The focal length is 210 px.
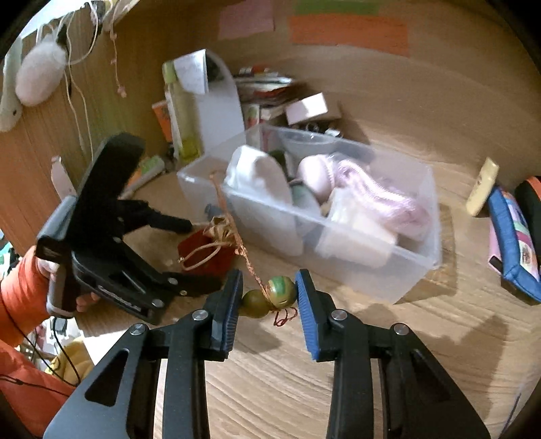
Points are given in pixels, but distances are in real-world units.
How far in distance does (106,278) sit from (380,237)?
0.669 ft

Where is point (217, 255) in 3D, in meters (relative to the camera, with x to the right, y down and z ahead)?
(-0.049, 0.030, 0.195)

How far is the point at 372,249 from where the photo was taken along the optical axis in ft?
0.426

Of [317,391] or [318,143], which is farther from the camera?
[318,143]

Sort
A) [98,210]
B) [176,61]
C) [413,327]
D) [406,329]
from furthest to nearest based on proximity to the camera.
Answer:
1. [176,61]
2. [413,327]
3. [98,210]
4. [406,329]

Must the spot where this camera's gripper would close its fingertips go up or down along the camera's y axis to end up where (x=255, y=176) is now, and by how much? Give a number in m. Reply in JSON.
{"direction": "up", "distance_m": 0.072}

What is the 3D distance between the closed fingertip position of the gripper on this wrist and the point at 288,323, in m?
0.060

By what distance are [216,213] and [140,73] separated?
36.9 cm

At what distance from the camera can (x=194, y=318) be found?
74mm

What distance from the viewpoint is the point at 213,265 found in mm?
190

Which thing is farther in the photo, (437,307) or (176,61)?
(176,61)

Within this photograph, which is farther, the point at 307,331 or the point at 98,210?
the point at 98,210

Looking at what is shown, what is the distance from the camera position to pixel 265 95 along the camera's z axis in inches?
10.42

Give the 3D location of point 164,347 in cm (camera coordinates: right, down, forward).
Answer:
(-3.9, 4.7, 6.2)

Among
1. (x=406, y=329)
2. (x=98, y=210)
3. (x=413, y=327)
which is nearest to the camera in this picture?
(x=406, y=329)

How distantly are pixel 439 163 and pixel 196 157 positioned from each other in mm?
460

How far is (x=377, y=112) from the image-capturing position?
277 millimetres

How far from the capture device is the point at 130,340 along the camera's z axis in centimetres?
5.5

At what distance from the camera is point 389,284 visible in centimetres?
14.4

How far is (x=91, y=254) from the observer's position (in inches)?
4.16

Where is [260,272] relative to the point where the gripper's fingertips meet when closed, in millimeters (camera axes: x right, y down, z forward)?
(-8, 11, 73)

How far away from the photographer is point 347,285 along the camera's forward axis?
180 millimetres

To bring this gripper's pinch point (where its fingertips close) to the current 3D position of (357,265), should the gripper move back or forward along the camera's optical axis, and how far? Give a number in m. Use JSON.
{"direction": "forward", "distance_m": 0.023}

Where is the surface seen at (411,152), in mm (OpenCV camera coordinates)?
(247, -123, 279)

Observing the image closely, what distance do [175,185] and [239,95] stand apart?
18.7 centimetres

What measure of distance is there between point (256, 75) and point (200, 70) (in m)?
0.124

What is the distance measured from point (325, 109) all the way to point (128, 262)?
304mm
